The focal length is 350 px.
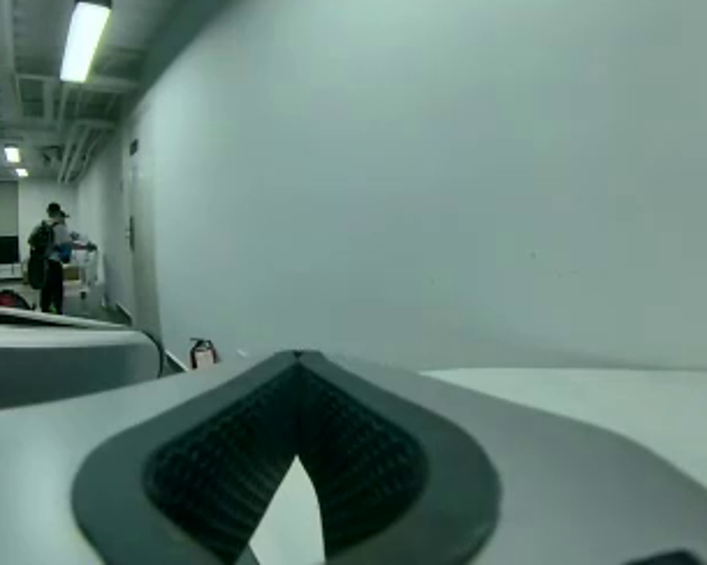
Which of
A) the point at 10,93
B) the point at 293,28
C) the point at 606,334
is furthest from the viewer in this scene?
the point at 10,93

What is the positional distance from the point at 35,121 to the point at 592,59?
4.99 metres

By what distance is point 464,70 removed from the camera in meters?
0.69

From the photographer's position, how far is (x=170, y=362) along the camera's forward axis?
254.4 cm

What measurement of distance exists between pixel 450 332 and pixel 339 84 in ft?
2.55

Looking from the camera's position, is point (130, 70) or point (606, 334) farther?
point (130, 70)

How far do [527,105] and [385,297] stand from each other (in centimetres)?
60.5

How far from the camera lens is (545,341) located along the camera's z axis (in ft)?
2.36

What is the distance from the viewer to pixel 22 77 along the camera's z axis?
1.83 meters

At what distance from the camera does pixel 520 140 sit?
2.163 feet

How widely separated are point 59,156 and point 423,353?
558.0 cm

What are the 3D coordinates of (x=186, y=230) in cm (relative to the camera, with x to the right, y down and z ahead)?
(-100.7, -28.4, 196.2)

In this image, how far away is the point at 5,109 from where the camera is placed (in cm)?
236.9

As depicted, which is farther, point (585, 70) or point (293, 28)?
point (293, 28)

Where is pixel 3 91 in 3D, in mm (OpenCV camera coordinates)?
(-3293, -1582, 1988)

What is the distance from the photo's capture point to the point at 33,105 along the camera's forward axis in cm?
266.8

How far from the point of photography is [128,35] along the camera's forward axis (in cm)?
191.6

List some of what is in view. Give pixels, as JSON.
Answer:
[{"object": "distant person", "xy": [49, 253]}]
